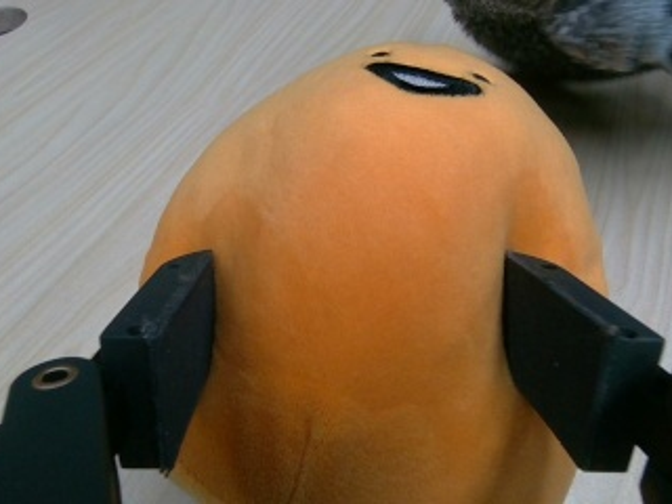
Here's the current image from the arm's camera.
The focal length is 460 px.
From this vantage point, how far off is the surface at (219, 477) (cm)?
About 9 centimetres

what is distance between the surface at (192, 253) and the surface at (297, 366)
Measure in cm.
About 3 centimetres

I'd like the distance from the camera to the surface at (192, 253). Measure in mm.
About 93 millimetres

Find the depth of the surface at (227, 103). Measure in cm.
About 27 centimetres

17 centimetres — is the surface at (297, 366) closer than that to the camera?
Yes

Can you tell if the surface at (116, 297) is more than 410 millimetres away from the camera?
No

